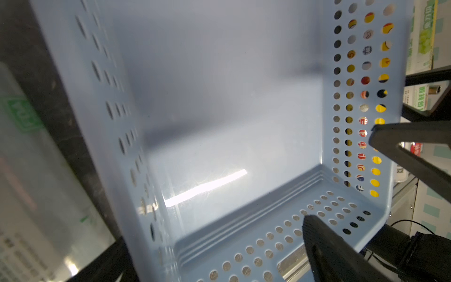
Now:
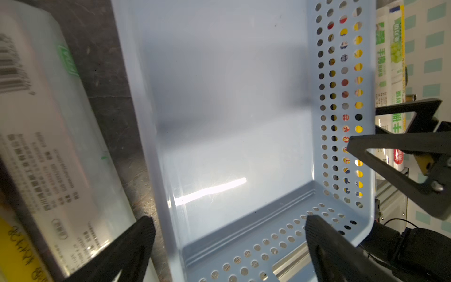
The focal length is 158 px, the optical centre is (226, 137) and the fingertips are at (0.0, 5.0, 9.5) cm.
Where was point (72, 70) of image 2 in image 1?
[28, 125]
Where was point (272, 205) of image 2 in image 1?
[275, 194]
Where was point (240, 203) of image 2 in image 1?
[241, 197]
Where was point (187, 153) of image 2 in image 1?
[178, 151]
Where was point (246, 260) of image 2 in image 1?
[249, 258]
